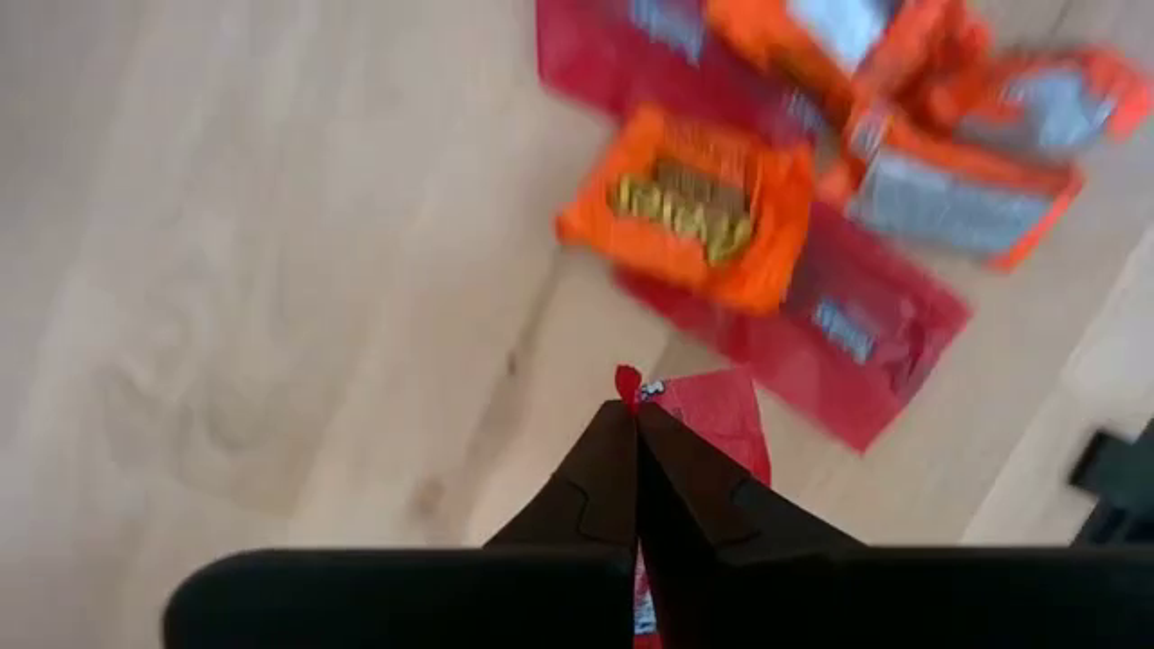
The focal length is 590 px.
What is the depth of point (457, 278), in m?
0.195
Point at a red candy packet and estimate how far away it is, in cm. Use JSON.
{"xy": [631, 53], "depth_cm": 17.7}
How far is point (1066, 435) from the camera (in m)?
0.218
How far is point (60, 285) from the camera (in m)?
0.189
